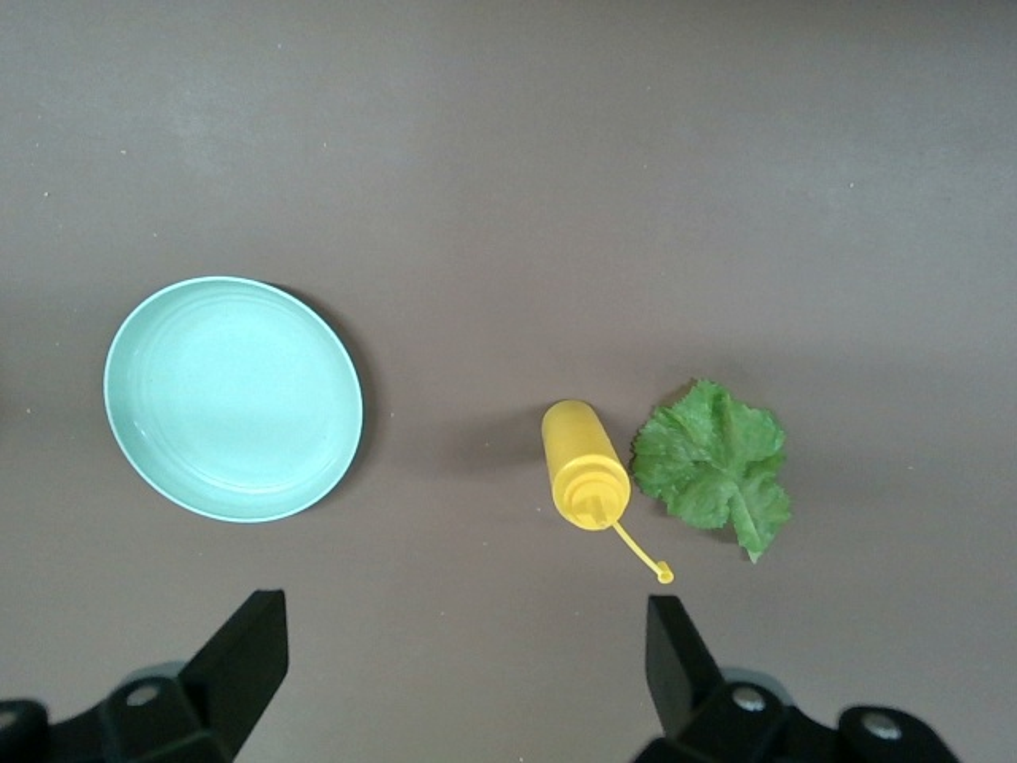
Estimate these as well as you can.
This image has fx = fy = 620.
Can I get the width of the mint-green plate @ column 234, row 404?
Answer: Roughly 19.8 centimetres
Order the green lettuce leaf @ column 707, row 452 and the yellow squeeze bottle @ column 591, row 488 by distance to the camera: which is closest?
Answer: The yellow squeeze bottle
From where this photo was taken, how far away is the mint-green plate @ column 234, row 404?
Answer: Roughly 49.2 centimetres
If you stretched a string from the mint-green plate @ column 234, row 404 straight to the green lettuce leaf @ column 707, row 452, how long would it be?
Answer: Roughly 38.6 centimetres
